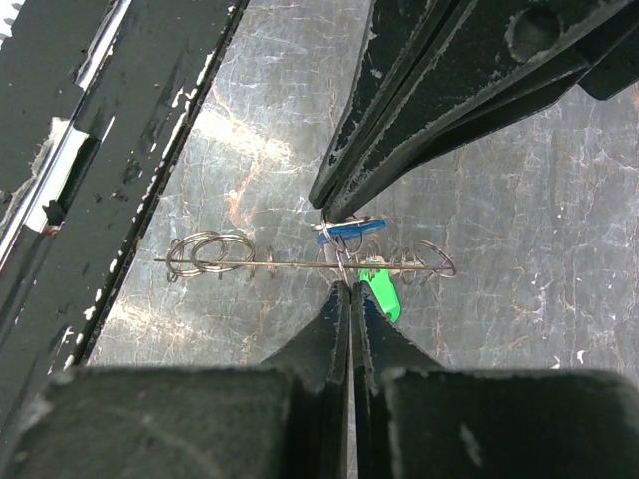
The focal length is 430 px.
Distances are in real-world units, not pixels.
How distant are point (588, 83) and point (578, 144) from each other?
27.7 centimetres

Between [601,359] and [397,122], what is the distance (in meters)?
0.36

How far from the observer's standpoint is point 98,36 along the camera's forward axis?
0.29m

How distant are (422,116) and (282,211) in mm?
225

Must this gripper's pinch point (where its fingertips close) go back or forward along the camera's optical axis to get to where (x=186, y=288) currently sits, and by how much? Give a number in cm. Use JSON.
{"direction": "forward", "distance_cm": 15.0}

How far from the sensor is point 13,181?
0.28m

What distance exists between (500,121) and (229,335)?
0.767 feet

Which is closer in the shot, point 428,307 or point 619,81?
point 619,81

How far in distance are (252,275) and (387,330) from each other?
216 millimetres

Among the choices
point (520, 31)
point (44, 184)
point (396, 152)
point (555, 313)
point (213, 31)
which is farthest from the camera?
point (555, 313)

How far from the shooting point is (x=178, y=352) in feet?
0.97

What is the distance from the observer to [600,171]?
0.35 m

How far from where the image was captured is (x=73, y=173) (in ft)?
0.96

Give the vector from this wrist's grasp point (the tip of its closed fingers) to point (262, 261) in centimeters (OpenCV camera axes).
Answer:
(-5.1, -0.2, 15.7)

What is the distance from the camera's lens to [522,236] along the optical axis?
33.7 cm

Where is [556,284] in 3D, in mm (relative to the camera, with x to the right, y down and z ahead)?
(196, 38, 340)

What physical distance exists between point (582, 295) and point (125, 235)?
0.35 m

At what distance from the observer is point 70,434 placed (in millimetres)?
32

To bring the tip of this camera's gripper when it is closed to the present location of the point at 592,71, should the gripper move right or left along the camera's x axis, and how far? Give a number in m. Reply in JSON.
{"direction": "right", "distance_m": 0.062}

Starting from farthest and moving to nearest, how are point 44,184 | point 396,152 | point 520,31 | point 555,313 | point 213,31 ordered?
point 555,313, point 213,31, point 44,184, point 396,152, point 520,31

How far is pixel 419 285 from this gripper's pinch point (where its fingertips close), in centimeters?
18.6

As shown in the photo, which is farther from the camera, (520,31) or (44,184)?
(44,184)

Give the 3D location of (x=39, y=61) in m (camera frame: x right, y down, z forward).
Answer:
(-0.177, -0.113, 0.289)

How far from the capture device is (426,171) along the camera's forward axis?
0.33 metres

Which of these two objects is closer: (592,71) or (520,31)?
(520,31)

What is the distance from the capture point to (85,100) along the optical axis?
0.29 m

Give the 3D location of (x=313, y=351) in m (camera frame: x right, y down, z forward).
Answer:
(-0.001, 0.022, 0.087)
